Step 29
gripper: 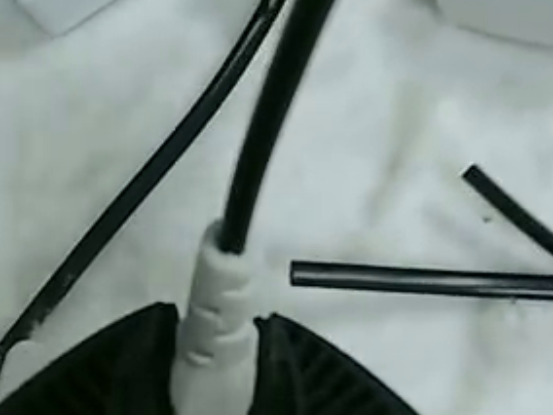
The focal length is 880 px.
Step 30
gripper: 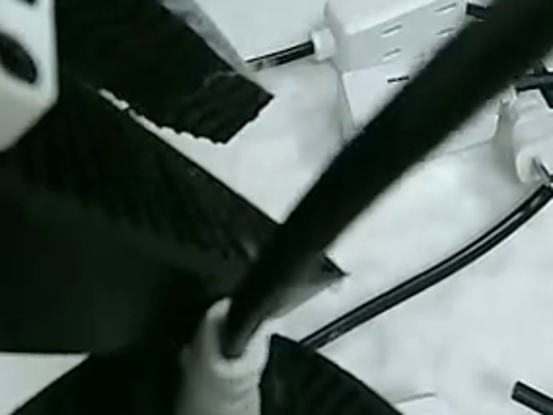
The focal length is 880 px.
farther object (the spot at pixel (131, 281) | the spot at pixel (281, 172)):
the spot at pixel (281, 172)
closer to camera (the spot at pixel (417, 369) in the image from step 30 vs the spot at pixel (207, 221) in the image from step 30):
the spot at pixel (207, 221) in the image from step 30
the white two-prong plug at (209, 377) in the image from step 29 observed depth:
4.8 inches
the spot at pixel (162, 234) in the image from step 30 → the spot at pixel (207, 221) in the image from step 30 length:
0.4 inches
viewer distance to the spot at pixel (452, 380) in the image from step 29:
6.8 inches
